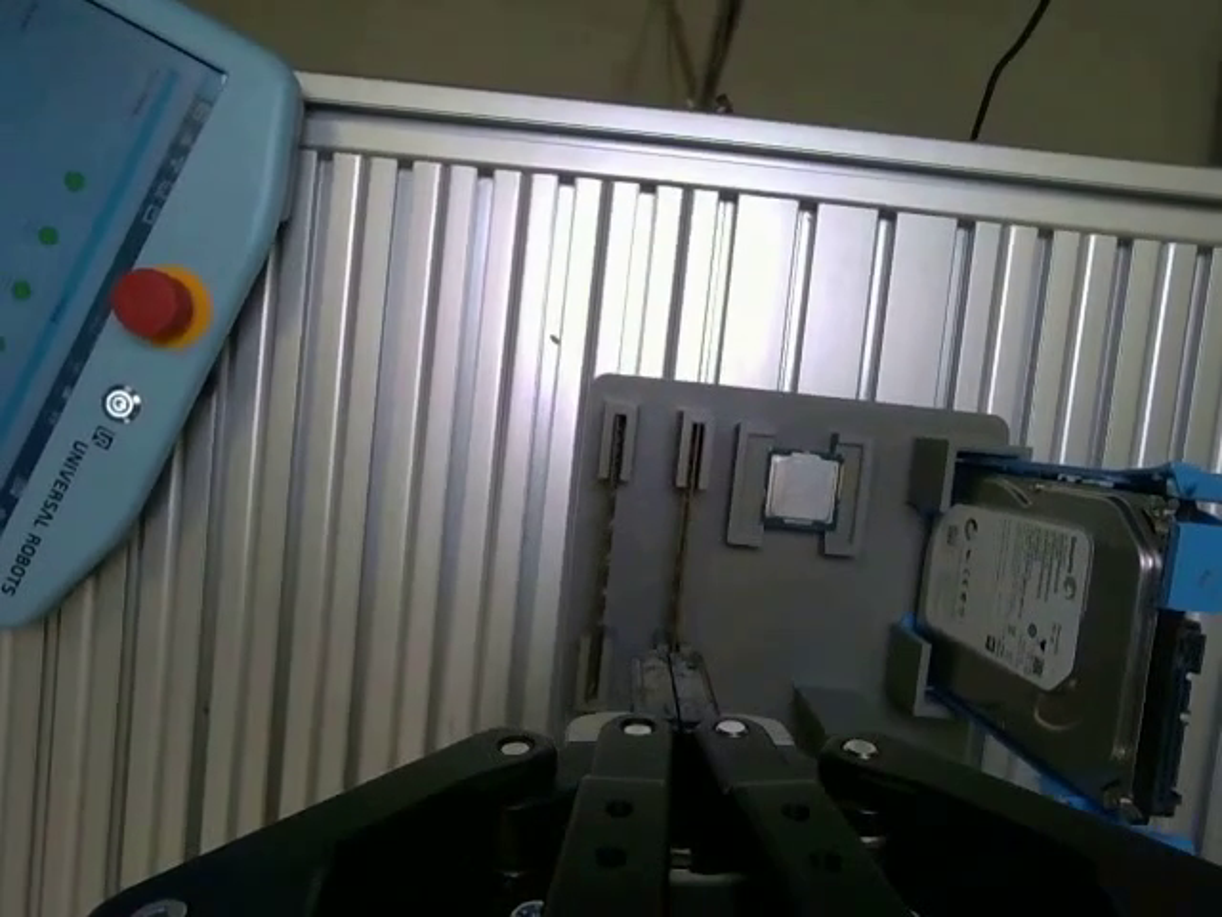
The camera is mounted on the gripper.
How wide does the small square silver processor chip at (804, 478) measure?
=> approx. 0.033 meters
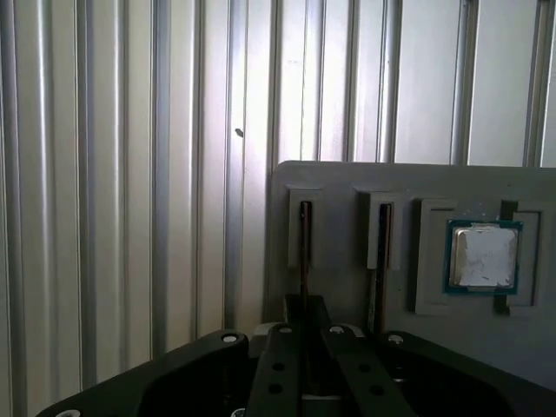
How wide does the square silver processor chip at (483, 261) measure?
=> approx. 0.032 meters
